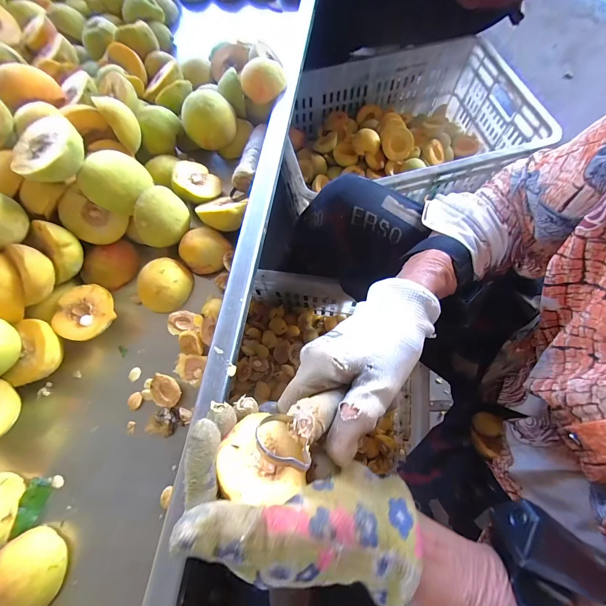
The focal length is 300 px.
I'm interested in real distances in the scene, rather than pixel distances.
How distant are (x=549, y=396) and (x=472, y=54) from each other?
85.7 cm

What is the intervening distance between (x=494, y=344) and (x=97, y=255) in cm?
46.2

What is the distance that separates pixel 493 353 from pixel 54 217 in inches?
19.74

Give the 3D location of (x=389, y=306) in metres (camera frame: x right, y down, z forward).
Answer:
(0.068, 0.003, 0.233)

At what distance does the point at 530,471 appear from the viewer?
285 millimetres

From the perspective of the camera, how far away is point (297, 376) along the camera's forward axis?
20.7 cm

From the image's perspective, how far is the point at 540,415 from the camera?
28.8 centimetres

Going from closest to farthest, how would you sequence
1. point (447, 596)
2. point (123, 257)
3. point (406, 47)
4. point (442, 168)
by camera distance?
point (447, 596)
point (123, 257)
point (442, 168)
point (406, 47)

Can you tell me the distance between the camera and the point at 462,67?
750 millimetres

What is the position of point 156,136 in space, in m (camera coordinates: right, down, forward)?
(-0.179, -0.204, 0.362)

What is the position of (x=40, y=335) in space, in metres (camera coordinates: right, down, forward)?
(-0.257, 0.032, 0.289)

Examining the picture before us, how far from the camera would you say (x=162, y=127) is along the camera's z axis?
359 mm

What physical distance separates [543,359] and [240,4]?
2.385 feet

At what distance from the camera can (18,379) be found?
28.0 cm

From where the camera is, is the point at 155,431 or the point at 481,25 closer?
the point at 155,431

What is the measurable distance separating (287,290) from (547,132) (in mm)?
598

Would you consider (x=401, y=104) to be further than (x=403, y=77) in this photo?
Yes

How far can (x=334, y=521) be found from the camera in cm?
15.3

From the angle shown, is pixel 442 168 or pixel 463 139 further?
pixel 463 139

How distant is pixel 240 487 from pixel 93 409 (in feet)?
0.90

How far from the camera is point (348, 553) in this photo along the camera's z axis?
15.1 centimetres

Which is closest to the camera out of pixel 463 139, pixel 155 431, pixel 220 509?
pixel 220 509

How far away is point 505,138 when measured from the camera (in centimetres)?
68.4
